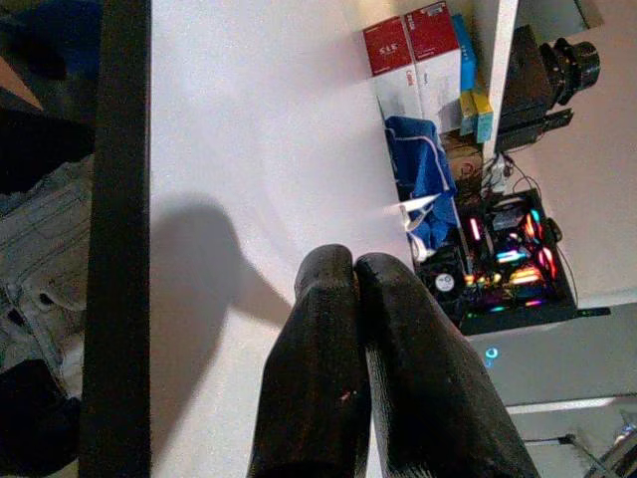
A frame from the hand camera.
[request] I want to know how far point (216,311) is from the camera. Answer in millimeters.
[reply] Around 119 mm.
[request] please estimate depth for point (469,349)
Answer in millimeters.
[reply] Around 64 mm.
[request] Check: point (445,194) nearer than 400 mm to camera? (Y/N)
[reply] N.
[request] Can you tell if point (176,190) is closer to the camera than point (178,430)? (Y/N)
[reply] N.
